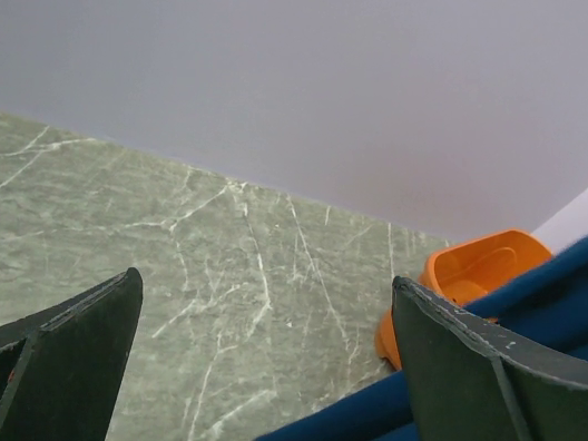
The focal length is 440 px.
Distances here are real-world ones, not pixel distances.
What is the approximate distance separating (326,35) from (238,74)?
0.461 feet

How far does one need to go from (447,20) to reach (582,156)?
1.466 ft

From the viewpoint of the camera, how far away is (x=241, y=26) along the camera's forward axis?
61.0 centimetres

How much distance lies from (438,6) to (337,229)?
400mm

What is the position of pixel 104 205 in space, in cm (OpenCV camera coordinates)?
(-27.1, -2.1, 61.4)

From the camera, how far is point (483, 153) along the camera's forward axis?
831 millimetres

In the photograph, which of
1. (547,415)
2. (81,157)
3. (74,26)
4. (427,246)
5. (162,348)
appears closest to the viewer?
(547,415)

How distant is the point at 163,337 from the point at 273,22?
1.470ft

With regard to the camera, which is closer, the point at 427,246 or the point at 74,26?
the point at 74,26

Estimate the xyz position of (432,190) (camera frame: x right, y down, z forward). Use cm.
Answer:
(27.8, -5.9, 88.6)

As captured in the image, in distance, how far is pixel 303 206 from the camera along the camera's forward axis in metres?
0.830

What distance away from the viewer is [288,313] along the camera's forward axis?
2.101 ft

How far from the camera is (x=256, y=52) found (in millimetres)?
639

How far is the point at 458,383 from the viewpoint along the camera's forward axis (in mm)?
93

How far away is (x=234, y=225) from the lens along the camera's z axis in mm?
710

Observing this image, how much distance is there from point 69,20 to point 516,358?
0.668 metres

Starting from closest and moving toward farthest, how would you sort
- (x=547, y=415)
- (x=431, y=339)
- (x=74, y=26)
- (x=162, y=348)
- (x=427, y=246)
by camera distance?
(x=547, y=415)
(x=431, y=339)
(x=162, y=348)
(x=74, y=26)
(x=427, y=246)

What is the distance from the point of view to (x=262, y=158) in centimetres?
77.7

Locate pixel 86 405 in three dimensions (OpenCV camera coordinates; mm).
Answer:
(-52, 47, 106)

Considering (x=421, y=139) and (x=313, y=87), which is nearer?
(x=313, y=87)

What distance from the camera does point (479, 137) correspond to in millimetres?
803

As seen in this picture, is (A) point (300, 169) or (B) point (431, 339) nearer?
(B) point (431, 339)

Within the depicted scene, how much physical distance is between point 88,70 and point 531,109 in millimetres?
728
